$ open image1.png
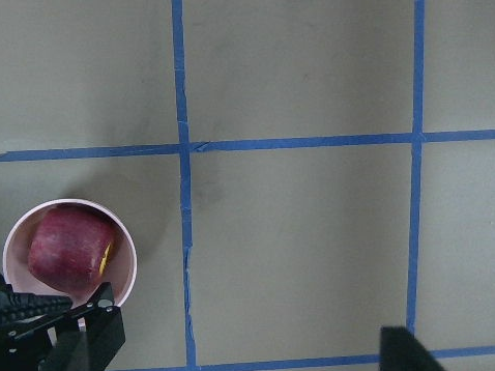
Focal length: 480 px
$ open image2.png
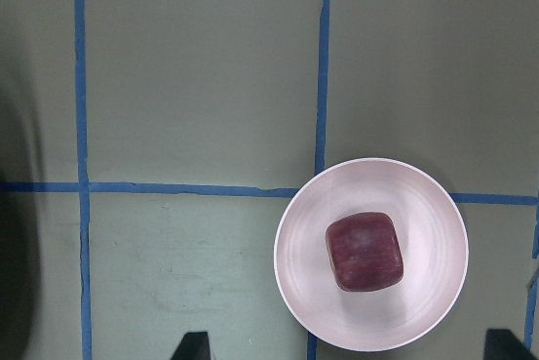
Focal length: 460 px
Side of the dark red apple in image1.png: left.
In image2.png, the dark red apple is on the right.
